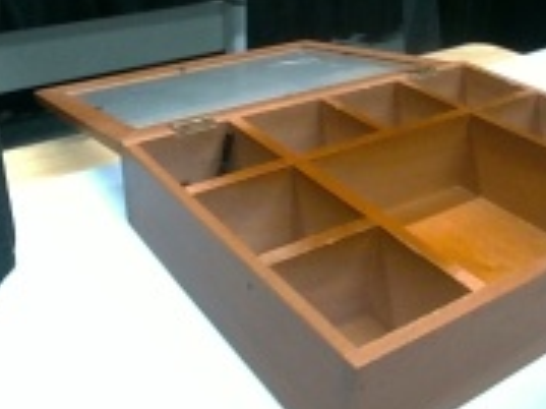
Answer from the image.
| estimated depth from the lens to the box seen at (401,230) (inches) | 11.0 |
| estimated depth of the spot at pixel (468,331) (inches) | 9.5 |
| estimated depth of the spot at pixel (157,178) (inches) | 12.5 |
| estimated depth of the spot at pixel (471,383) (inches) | 10.2 |
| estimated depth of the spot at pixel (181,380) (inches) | 10.9 |
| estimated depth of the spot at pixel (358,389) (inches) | 8.6 |
